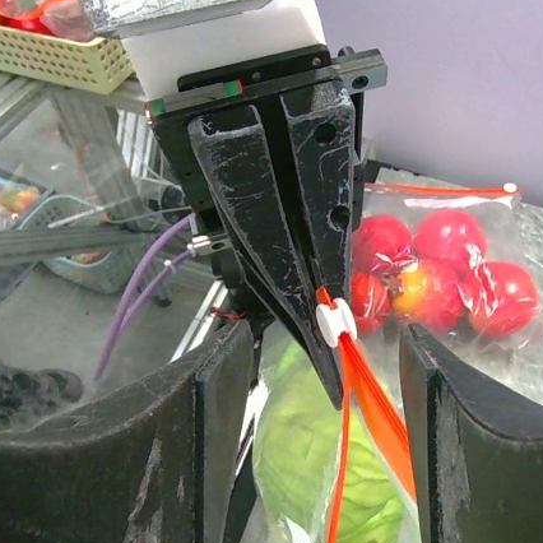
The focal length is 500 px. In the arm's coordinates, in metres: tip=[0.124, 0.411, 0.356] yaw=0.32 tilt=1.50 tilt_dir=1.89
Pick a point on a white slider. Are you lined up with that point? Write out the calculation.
White slider: pixel (337, 320)
Where the gripper would land if it went straight down: (325, 402)
Gap right in the image ≈ 0.002 m
Gap up in the image ≈ 0.015 m
Image right, in the arm's axes = (cos(yaw), sin(yaw)) = (cos(0.32), sin(0.32)) = (0.949, 0.315)
Image up, in the arm's axes = (-sin(yaw), cos(yaw)) = (-0.315, 0.949)
Move = gap right · image right + gap up · image up = 0.002 · (0.949, 0.315) + 0.015 · (-0.315, 0.949) = (-0.003, 0.015) m
New position = tip + move = (0.124, 0.411) + (-0.003, 0.015) = (0.121, 0.426) m
Distance to move = √((-0.003)² + 0.015²) = 0.015 m
Lined up (within 0.02 m)? 0.015 < 0.02, so yes
